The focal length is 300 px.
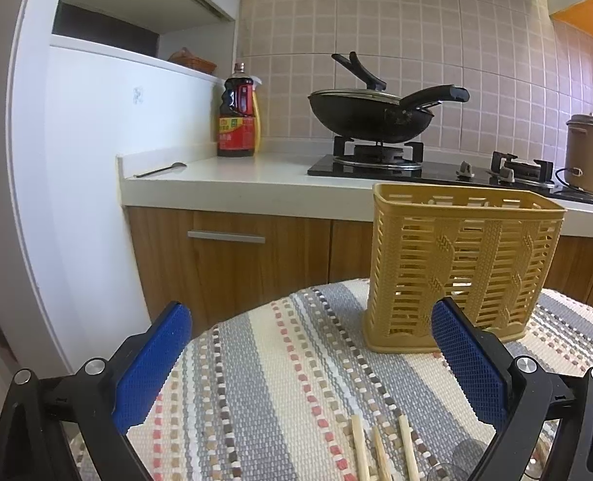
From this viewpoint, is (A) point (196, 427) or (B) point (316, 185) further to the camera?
(B) point (316, 185)

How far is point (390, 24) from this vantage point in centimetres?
79.1

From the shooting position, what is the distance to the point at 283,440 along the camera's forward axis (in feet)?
0.594

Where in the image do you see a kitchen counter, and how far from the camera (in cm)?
(263, 185), 45.0 cm

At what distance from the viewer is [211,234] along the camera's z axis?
503mm

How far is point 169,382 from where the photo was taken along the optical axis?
0.743ft

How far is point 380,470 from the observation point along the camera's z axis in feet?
0.490

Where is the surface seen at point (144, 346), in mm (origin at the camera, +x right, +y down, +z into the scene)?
(-48, 34, 81)

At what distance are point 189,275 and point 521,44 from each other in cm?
131.5

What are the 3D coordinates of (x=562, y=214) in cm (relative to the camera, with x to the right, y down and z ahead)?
(24.2, -1.9, 19.2)

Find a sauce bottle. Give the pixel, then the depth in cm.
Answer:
(237, 119), 81.8 cm

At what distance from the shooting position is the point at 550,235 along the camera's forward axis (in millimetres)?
200

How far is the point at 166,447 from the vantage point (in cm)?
16.6

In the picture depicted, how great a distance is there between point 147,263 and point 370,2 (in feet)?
3.456

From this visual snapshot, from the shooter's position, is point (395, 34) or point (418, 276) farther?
point (395, 34)

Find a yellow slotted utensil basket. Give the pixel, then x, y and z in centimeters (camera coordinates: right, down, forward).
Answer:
[463, 273], at (13.8, 2.9, 22.1)

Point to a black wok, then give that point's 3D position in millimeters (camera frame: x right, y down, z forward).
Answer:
(371, 117), at (155, -257, 575)

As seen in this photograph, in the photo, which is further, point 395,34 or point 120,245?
point 395,34

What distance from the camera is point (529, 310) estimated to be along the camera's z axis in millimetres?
235

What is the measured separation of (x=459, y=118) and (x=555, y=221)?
2.778 ft

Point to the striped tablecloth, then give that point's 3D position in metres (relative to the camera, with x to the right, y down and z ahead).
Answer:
(273, 409), at (-0.019, 0.133, 0.208)
